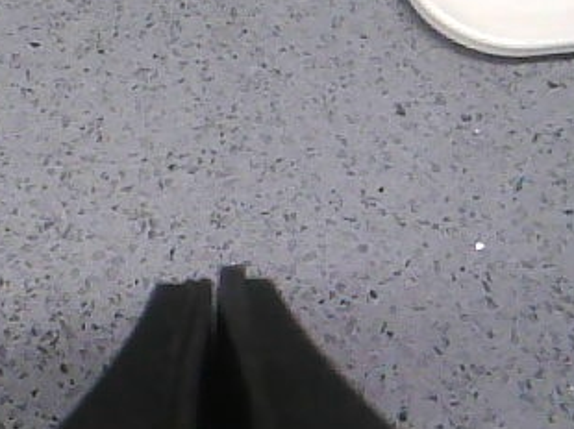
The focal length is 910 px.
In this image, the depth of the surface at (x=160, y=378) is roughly 9cm.
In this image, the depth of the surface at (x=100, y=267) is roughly 25cm.
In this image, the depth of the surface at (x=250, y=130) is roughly 27cm.
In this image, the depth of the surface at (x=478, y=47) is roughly 29cm.
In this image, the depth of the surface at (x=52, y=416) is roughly 23cm.
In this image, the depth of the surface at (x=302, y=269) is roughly 26cm.
